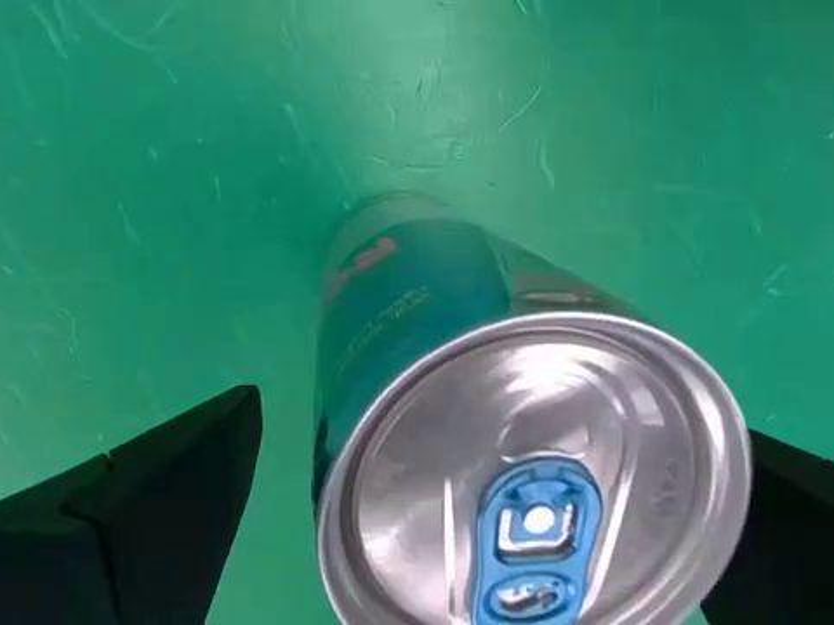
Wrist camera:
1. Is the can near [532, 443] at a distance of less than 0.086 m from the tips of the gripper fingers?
yes
